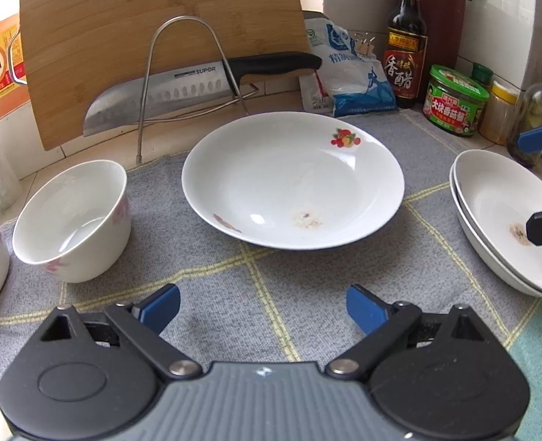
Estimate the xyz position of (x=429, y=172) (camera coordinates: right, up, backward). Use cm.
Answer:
(17.4, 5.2, -26.1)

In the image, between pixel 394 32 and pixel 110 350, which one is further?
pixel 394 32

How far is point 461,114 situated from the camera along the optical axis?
11.98 inches

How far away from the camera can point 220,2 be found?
244 mm

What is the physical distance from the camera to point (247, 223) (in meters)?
0.208

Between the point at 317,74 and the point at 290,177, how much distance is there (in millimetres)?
191

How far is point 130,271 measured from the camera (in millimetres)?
184

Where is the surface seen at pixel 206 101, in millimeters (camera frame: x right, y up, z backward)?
(-74, 138, -288)

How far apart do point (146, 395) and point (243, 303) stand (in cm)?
12.4

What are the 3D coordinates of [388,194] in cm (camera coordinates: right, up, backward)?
(9.2, 2.0, -19.9)

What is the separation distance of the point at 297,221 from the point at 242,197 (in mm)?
54

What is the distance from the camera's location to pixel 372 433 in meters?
0.036

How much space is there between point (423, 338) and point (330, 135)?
0.228 meters

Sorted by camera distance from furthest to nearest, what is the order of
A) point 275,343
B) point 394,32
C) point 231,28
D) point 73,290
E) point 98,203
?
1. point 394,32
2. point 231,28
3. point 98,203
4. point 73,290
5. point 275,343

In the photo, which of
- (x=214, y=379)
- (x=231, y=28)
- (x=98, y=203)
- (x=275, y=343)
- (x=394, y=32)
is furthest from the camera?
(x=394, y=32)

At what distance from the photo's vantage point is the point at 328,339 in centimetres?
15.0

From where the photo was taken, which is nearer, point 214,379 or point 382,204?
point 214,379

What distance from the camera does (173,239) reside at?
0.666 feet

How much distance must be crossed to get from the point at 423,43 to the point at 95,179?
1.502ft

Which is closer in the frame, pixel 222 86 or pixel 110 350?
pixel 110 350

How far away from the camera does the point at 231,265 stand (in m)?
0.189

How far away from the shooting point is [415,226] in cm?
20.8

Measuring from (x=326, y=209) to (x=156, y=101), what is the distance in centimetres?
21.4
